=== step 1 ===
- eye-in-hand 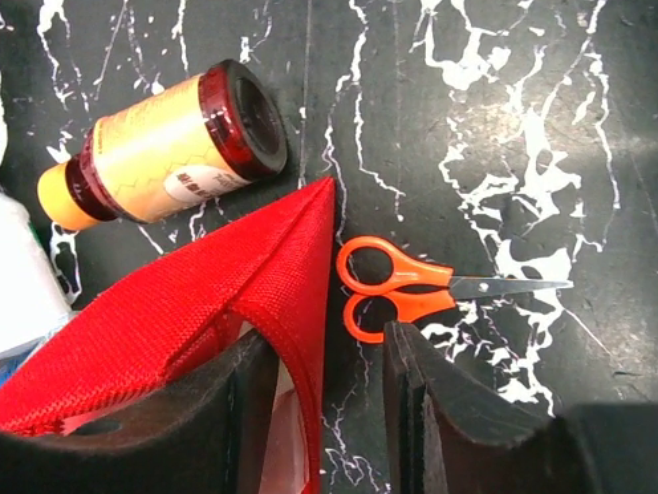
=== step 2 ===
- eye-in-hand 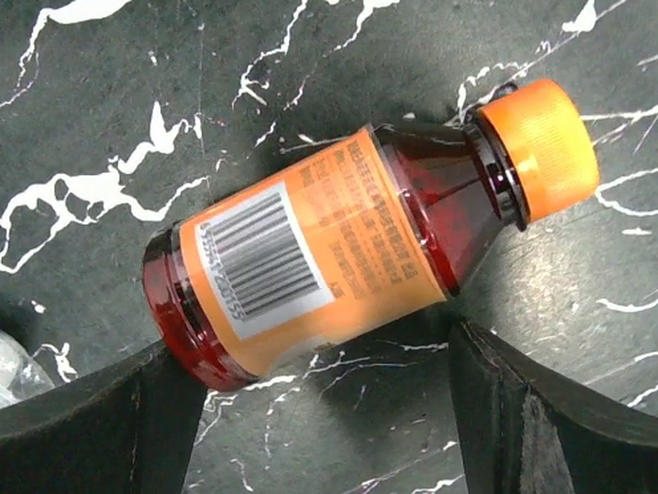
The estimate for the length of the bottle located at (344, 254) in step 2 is 0.099 meters.
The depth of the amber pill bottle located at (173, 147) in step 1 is 0.184 meters.
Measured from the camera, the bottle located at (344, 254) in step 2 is 0.106 meters away.
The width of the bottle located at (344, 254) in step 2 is 0.040 meters.
